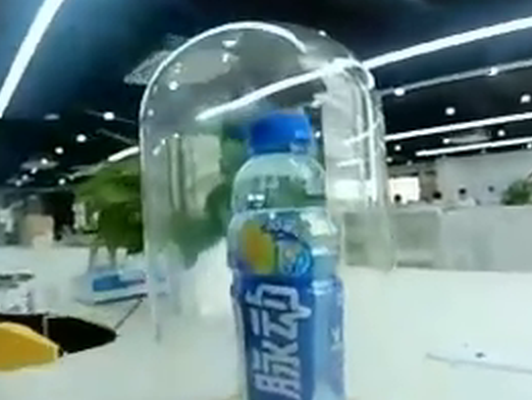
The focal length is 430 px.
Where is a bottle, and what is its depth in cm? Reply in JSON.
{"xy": [282, 235], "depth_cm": 23.4}
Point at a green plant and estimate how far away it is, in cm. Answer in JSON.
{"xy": [522, 192], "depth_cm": 304.5}
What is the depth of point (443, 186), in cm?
483.1
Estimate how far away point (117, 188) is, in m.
0.609
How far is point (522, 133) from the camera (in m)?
4.566
